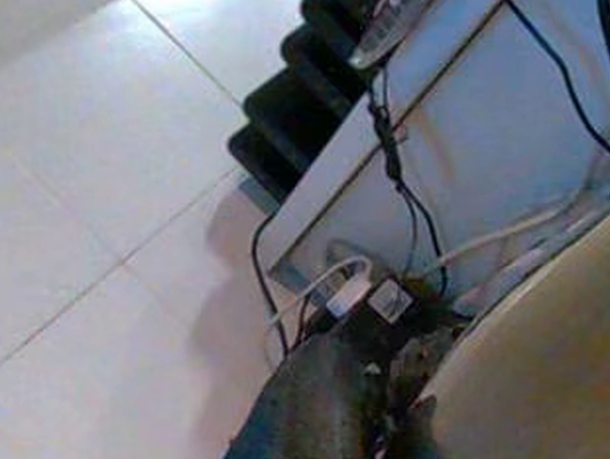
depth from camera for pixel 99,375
34.1 inches
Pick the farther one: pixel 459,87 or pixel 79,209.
pixel 79,209
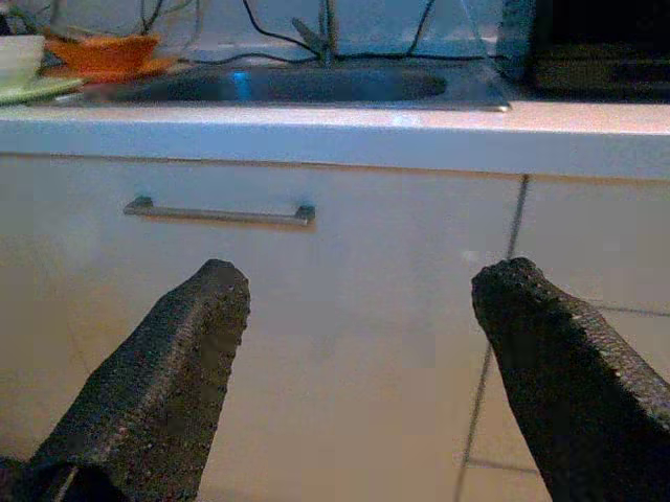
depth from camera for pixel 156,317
2.9 inches
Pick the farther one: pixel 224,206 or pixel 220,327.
pixel 224,206
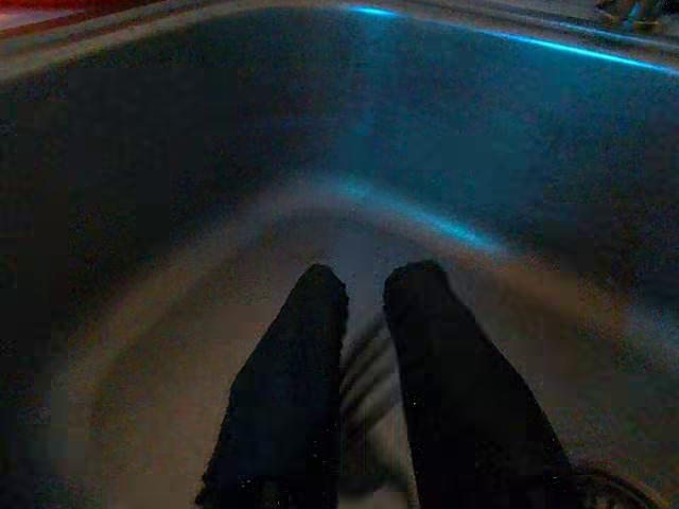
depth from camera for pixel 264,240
14.1 inches
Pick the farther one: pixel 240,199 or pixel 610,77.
pixel 240,199
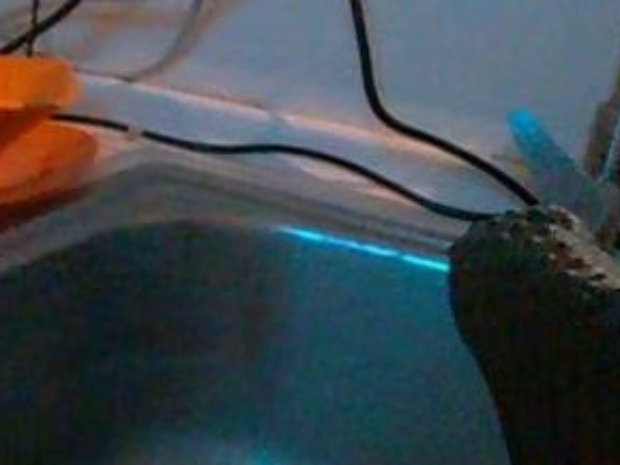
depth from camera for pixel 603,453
3.2 inches
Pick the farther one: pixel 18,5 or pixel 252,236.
pixel 18,5
